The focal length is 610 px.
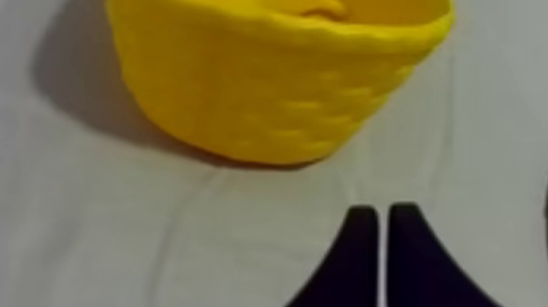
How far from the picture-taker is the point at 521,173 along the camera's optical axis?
0.415 meters

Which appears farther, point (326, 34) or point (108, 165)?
point (108, 165)

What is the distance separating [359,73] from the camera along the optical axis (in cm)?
30.6

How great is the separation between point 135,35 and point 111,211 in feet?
0.316

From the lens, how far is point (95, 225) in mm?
323

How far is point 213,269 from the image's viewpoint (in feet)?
1.048

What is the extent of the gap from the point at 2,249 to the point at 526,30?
1.654 feet

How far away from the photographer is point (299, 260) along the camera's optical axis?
13.12 inches

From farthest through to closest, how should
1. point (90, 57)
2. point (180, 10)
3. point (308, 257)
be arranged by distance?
1. point (90, 57)
2. point (308, 257)
3. point (180, 10)

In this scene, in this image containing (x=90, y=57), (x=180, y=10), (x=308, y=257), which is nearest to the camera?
(x=180, y=10)

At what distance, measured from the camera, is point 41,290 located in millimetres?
290

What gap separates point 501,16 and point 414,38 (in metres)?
0.324

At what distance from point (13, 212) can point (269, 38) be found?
0.560 feet

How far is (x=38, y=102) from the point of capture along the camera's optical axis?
0.376 m

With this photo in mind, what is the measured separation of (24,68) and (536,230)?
0.362 m

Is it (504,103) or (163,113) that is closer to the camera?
(163,113)

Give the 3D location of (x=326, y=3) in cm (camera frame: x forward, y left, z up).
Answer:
(48.5, -4.1, 12.1)

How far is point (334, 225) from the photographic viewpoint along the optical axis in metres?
0.354

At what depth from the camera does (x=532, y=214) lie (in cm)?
38.6

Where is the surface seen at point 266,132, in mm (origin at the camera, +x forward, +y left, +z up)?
(343, 4, 12)

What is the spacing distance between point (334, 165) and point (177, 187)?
102mm

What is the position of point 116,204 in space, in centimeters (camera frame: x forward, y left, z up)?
(33.6, 8.9, -2.9)

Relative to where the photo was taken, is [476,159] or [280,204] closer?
[280,204]
